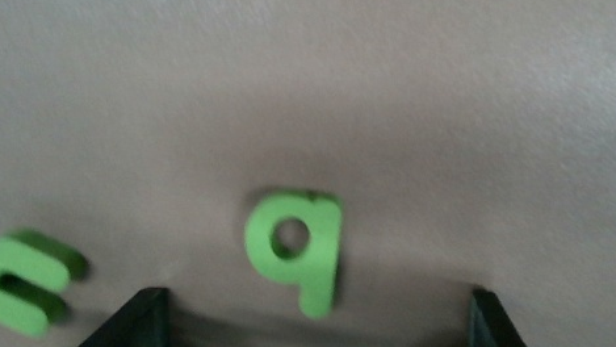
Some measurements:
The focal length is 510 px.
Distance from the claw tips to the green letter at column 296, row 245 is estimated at 3.7 cm.
